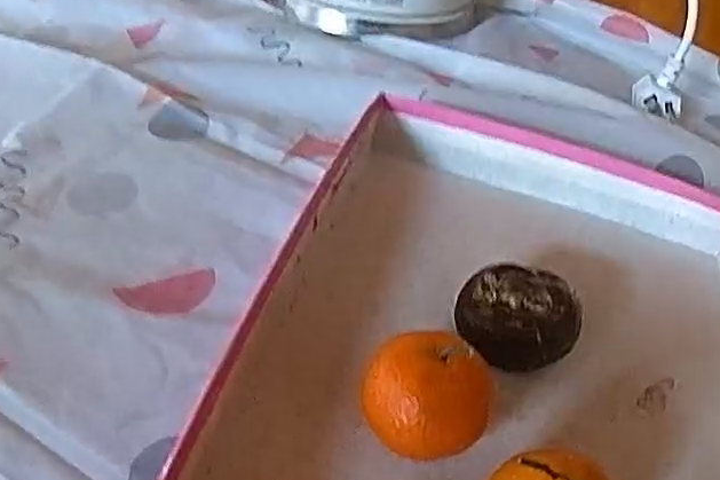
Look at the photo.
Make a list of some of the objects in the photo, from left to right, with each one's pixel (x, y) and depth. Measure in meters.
1. orange fruit: [426, 395]; 0.199 m
2. dark brown round object: [519, 319]; 0.242 m

